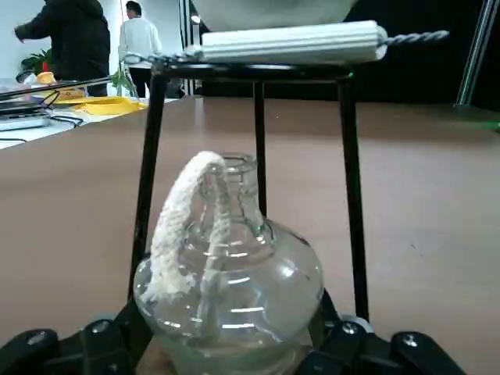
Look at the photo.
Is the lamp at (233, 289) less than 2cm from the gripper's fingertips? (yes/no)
no
